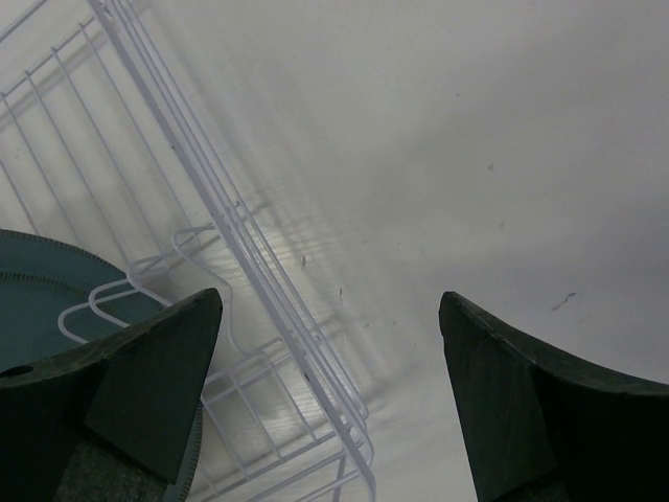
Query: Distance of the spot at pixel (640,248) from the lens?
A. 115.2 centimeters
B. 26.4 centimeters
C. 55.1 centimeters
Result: B
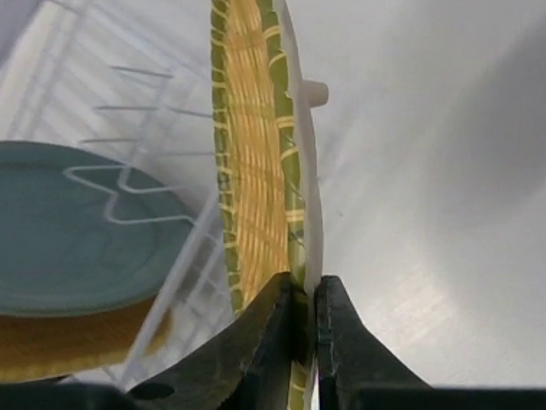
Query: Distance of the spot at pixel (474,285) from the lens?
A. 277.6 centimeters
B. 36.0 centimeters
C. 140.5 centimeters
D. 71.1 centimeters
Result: B
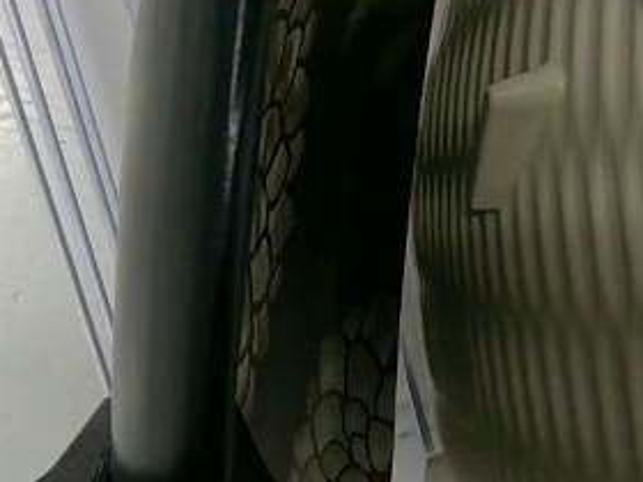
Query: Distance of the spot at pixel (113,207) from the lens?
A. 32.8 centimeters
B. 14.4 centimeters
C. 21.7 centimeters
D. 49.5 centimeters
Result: A
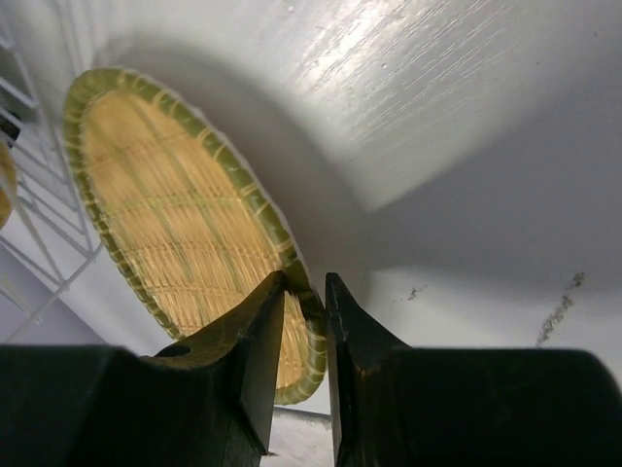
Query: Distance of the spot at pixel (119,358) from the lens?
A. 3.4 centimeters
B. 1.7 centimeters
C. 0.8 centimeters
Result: A
